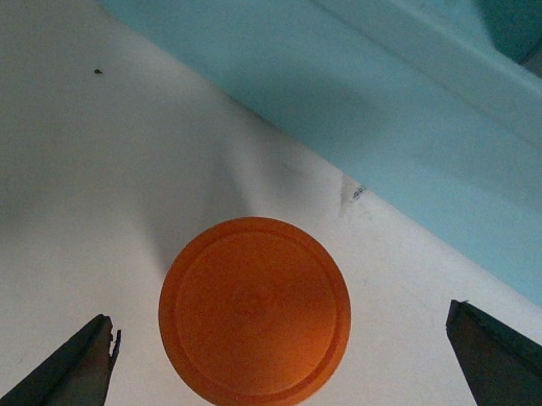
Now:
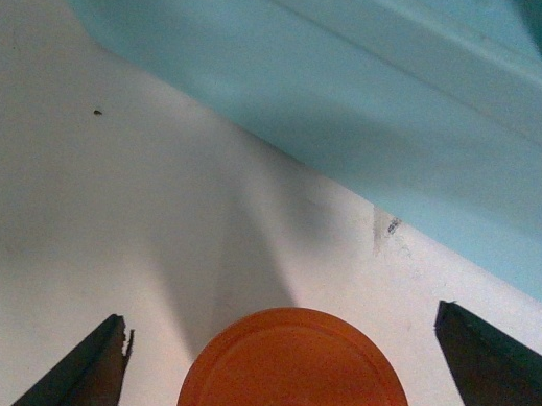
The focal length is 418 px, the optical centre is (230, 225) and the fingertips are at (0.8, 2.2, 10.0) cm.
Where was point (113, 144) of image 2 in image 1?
[110, 102]
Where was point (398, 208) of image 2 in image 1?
[363, 175]
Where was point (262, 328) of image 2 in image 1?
[240, 231]
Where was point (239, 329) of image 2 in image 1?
[221, 229]
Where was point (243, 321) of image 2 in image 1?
[225, 224]
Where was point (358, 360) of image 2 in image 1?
[315, 266]
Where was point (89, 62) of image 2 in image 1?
[92, 24]
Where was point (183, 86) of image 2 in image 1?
[179, 53]
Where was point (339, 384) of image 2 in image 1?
[298, 283]
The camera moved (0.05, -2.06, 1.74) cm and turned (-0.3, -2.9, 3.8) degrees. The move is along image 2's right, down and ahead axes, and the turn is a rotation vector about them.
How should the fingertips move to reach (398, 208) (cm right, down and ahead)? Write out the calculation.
In image 1: (363, 175)
Lens distortion: small
With the camera's turn undone = (363, 175) rotated by (0.3, 2.9, -3.8) degrees = (383, 162)
Parallax in y = 162 − 208 = -46 px
Pixels from centre = 162 − 225 = -63 px
Depth = (focal length × move down − pixels from centre × move ahead) / parallax = (418 × (-2.06) − (-63) × 1.74) / (-46) = (-861.08 − (-109.62)) / (-46) = -751.46 / (-46) = 16.3 cm
Right of the camera = (x − centre x) × depth / focal length = (398 − 230) × 16.3 / 418 = 6.6 cm
Down from the camera = (y − centre y) × depth / focal length = (208 − 225) × 16.3 / 418 = -0.7 cm
From the fingertips = (right, down, depth) − fingertips = (6.6, -0.7, 16.3) − (0.8, 2.2, 10.0) = (5.8, -2.9, 6.3) cm
If I closed now, would that point be between the fingertips? no
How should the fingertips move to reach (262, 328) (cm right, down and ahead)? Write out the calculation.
In image 1: (240, 231)
Lens distortion: small
With the camera's turn undone = (240, 231) rotated by (0.3, 2.9, -3.8) degrees = (262, 227)
Parallax in y = 227 − 328 = -101 px
Pixels from centre = 227 − 225 = 2 px
Depth = (focal length × move down − pixels from centre × move ahead) / parallax = (418 × (-2.06) − 2 × 1.74) / (-101) = (-861.08 − 3.48) / (-101) = -864.56 / (-101) = 8.6 cm
Right of the camera = (x − centre x) × depth / focal length = (262 − 230) × 8.6 / 418 = 0.7 cm
Down from the camera = (y − centre y) × depth / focal length = (328 − 225) × 8.6 / 418 = 2.1 cm
From the fingertips = (right, down, depth) − fingertips = (0.7, 2.1, 8.6) − (0.8, 2.2, 10.0) = (-0.1, -0.1, -1.4) cm
If I closed now, would that point be between the fingertips? yes
